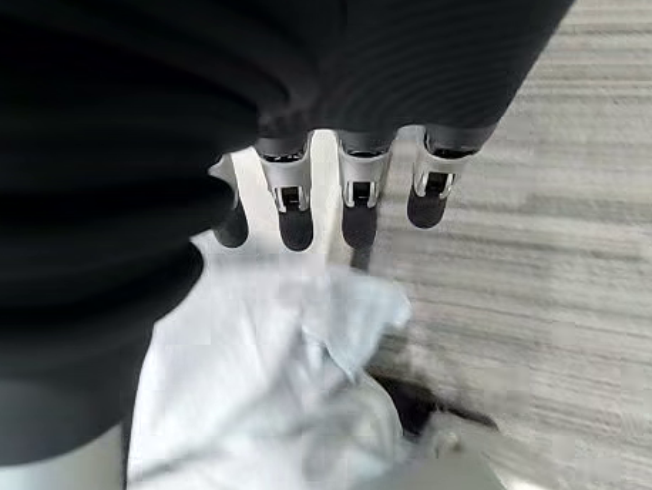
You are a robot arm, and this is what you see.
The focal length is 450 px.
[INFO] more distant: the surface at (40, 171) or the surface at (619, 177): The surface at (619, 177).
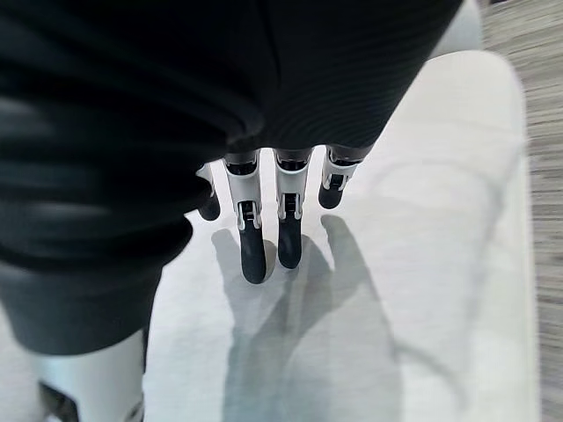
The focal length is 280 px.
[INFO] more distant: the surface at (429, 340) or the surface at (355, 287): The surface at (355, 287).
